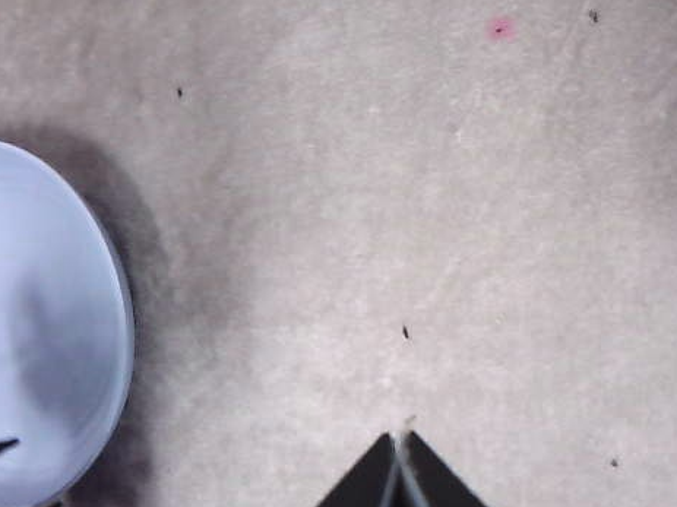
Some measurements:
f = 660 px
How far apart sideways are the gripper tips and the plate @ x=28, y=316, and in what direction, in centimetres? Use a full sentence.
In the left-right direction, the plate @ x=28, y=316 is displaced from the claw by 21.2cm to the left.
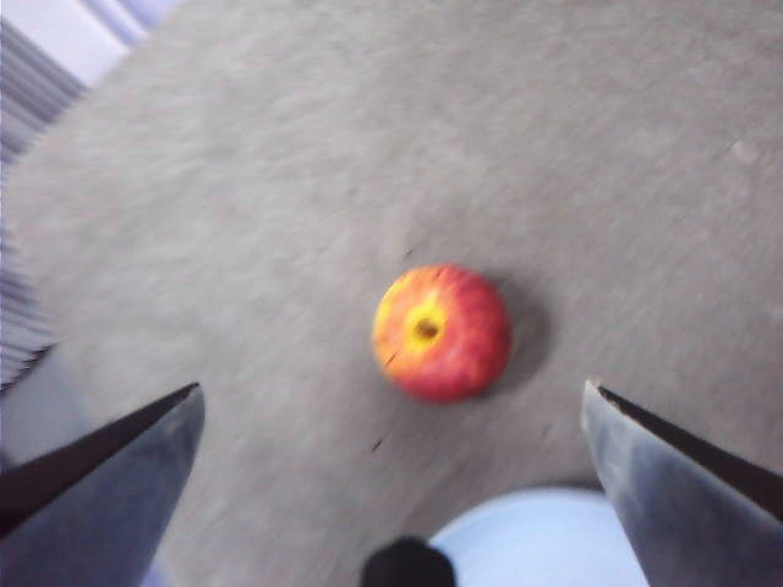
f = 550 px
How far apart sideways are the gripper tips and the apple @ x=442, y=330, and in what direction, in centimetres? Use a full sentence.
In the left-right direction, the apple @ x=442, y=330 is displaced from the claw by 2.2cm to the right.
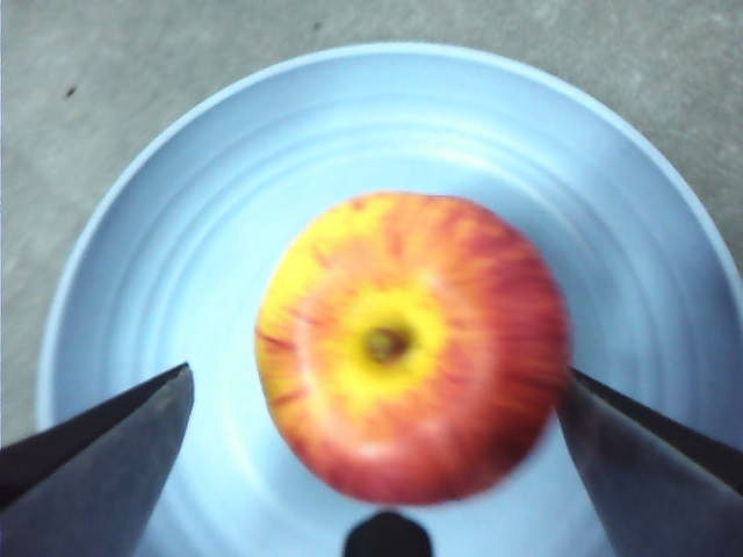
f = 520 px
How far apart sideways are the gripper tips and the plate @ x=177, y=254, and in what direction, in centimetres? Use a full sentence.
In the left-right direction, the plate @ x=177, y=254 is displaced from the claw by 7.3cm to the left.
